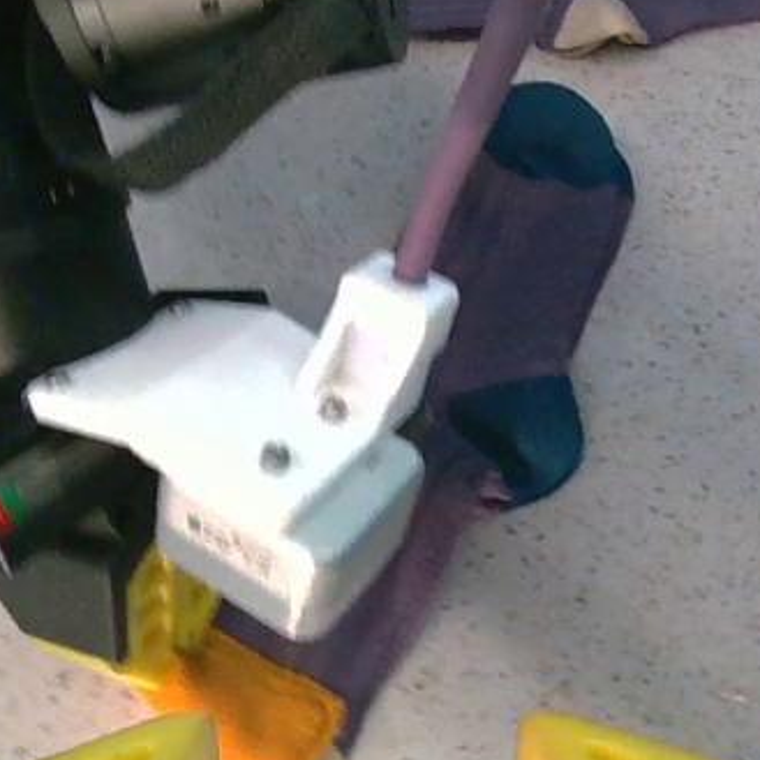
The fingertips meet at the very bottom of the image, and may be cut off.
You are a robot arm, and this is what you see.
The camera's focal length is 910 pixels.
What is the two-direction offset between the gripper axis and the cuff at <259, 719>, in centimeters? 2.8 centimeters to the left; 11.3 centimeters down
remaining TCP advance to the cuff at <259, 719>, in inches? 4.7 inches
